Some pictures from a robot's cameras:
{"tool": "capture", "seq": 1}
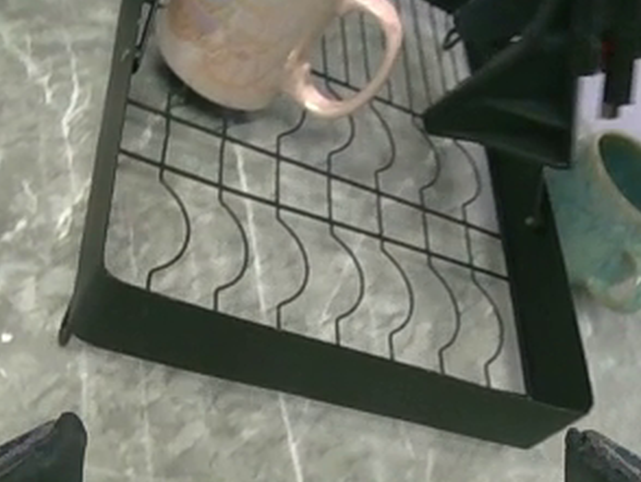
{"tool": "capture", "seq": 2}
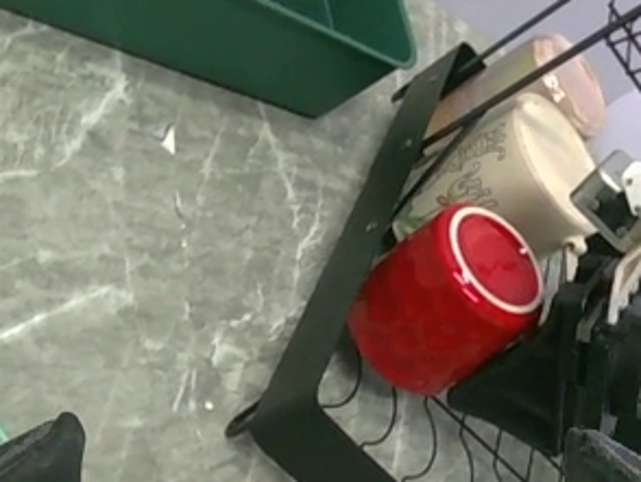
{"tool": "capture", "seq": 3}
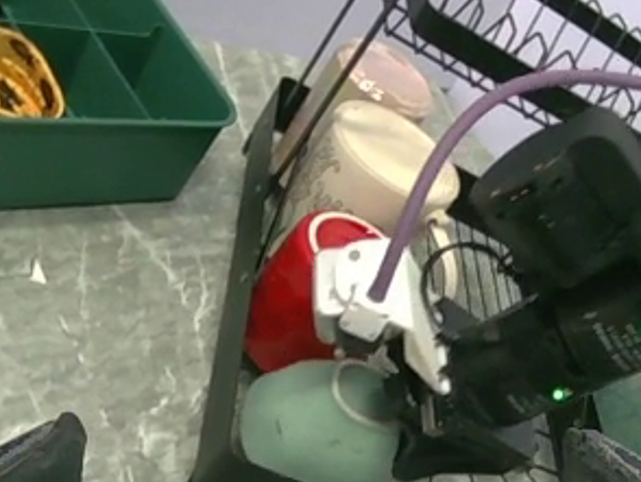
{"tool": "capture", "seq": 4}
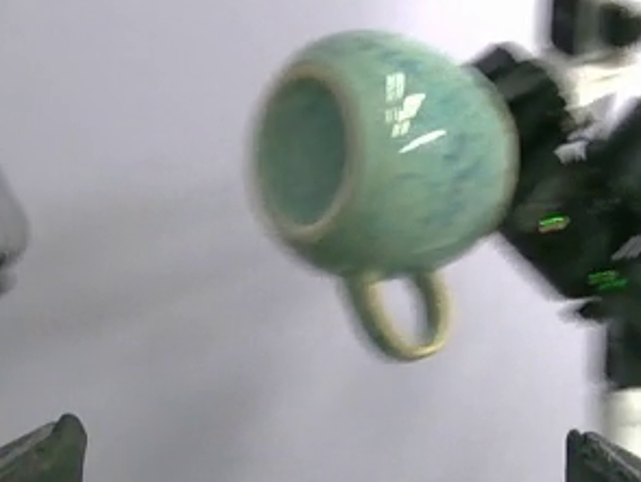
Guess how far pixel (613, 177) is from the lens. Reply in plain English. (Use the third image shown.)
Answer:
Looking through the camera, pixel (613, 177) is about 35.3 centimeters away.
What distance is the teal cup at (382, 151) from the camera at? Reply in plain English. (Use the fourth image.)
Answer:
The z-distance from the camera to the teal cup at (382, 151) is 33.9 centimeters.
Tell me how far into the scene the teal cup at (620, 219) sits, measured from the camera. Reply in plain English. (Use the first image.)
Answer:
Looking through the camera, the teal cup at (620, 219) is about 58.2 centimeters away.
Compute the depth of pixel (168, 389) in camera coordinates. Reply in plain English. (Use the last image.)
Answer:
Seen from the camera, pixel (168, 389) lies at a depth of 82.4 centimeters.
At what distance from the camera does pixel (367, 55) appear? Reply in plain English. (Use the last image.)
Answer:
Pixel (367, 55) is at a depth of 35.7 centimeters.
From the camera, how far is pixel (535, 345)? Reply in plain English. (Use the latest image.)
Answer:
The camera is separated from pixel (535, 345) by 81.0 centimeters.
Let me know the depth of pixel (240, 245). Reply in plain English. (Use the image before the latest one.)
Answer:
Measured from the camera, pixel (240, 245) is 59.5 centimeters away.
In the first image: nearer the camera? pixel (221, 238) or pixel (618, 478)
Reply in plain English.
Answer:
Depth-wise, of pixel (221, 238) and pixel (618, 478), the nearer is pixel (618, 478).
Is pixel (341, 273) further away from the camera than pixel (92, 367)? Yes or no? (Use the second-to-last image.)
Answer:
no
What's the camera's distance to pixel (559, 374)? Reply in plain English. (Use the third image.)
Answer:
Measured from the camera, pixel (559, 374) is 39.9 centimeters away.
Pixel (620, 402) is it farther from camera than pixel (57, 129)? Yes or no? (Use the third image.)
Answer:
yes
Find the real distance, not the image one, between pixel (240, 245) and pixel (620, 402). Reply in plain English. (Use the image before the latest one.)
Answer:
The Euclidean distance from pixel (240, 245) to pixel (620, 402) measures 32.6 centimeters.
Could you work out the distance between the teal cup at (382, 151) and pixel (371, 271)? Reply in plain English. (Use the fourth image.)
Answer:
In the real scene, the teal cup at (382, 151) and pixel (371, 271) are separated by 5.4 centimeters, point to point.
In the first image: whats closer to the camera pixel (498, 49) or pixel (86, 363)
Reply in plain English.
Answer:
Of the two, pixel (498, 49) and pixel (86, 363), the one nearest the camera is pixel (86, 363).
